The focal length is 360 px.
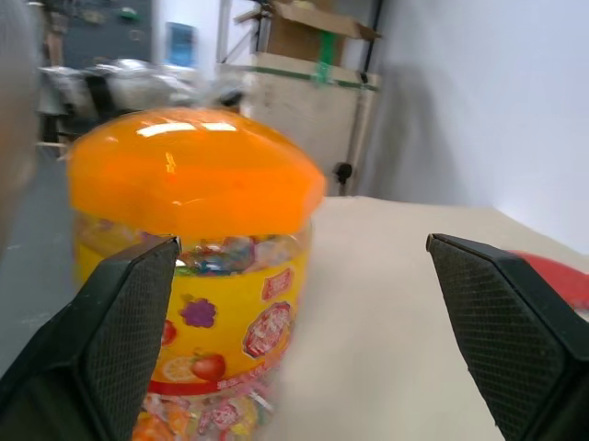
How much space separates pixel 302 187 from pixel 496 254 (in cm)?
11.3

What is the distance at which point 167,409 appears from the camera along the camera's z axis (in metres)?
0.199

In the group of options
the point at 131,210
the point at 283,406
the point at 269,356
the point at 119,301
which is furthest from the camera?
the point at 283,406

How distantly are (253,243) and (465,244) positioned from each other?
0.337 feet

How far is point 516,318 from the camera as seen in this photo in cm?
6.6

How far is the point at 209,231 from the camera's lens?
157 millimetres

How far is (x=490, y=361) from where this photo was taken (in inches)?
2.90

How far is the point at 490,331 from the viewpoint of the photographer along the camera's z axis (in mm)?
73

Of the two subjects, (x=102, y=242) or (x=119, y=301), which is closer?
(x=119, y=301)

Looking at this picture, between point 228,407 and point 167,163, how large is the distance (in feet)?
0.493

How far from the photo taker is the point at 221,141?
0.578 feet

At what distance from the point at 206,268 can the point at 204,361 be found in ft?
0.180

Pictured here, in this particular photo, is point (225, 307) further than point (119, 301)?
Yes

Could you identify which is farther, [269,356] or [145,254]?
[269,356]

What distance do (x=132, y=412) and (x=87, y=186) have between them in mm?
126

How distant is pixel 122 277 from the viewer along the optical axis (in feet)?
0.230

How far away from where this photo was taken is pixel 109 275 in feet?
0.231

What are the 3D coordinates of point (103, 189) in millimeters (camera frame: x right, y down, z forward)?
(-84, -12, 162)

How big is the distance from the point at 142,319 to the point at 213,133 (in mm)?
123

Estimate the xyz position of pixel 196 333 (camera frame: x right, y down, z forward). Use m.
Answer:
(-0.045, 0.057, 0.176)

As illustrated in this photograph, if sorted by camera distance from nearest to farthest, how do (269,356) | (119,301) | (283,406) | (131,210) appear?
(119,301) → (131,210) → (269,356) → (283,406)

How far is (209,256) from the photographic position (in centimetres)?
16.3

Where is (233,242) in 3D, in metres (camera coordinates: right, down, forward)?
(-0.026, 0.011, 0.166)
